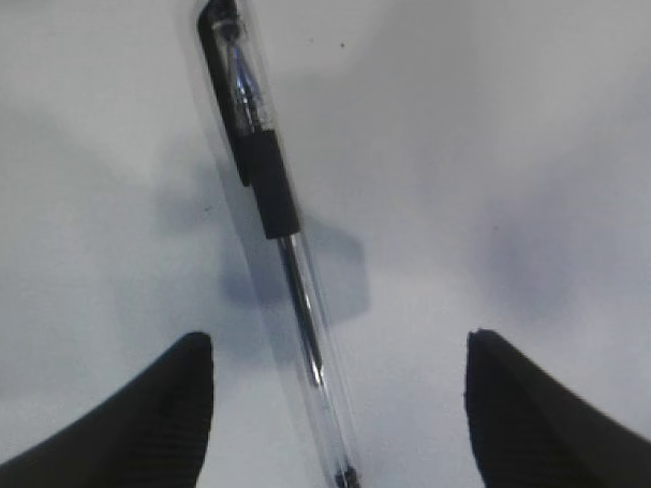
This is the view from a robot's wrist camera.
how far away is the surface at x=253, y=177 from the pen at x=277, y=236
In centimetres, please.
About 1.8 cm
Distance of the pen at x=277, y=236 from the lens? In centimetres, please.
About 14.9 cm
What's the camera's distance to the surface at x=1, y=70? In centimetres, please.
About 13.9 cm
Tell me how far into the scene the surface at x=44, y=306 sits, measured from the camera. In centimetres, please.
About 14.7 cm
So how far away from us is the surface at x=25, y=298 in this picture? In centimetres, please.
About 14.6 cm
